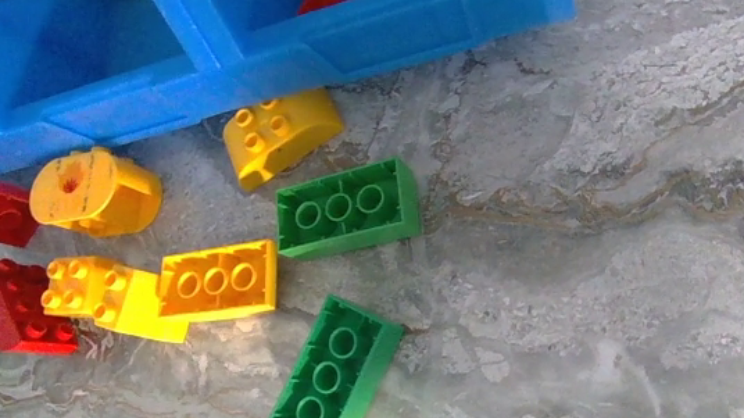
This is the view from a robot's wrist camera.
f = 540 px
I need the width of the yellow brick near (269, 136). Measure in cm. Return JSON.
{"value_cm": 3.4}

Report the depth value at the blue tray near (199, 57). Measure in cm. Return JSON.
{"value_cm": 23.8}

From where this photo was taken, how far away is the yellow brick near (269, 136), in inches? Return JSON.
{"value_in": 10.6}

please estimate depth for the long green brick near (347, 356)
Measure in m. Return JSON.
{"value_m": 0.226}

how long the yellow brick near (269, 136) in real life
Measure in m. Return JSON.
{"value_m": 0.059}

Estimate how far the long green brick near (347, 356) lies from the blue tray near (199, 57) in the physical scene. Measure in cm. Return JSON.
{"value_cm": 14.7}

